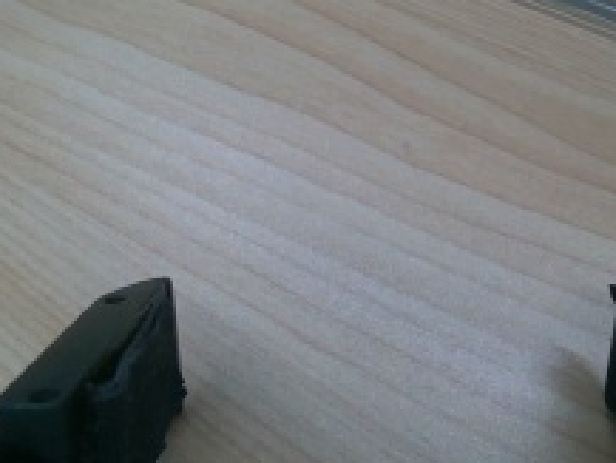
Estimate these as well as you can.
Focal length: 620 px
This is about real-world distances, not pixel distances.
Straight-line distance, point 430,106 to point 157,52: 0.066 meters.
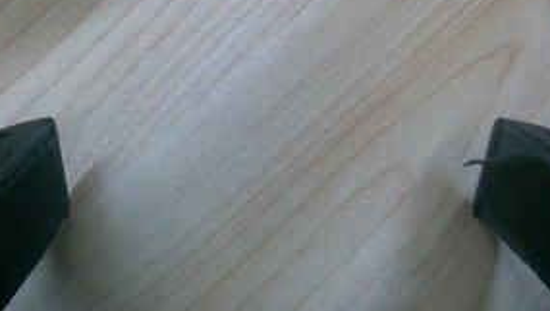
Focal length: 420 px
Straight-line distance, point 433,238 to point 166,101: 0.071 meters.
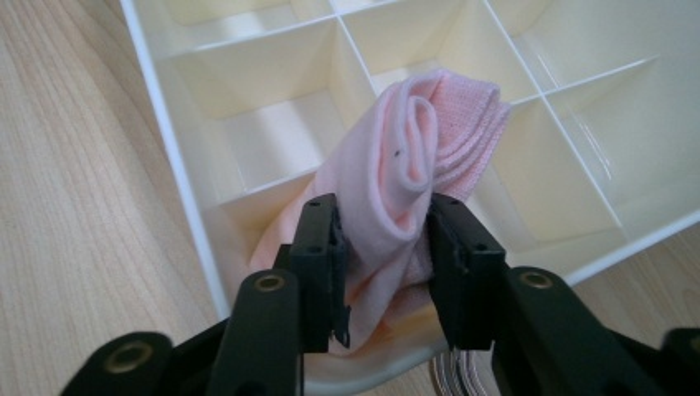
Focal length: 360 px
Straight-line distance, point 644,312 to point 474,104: 0.157 meters.
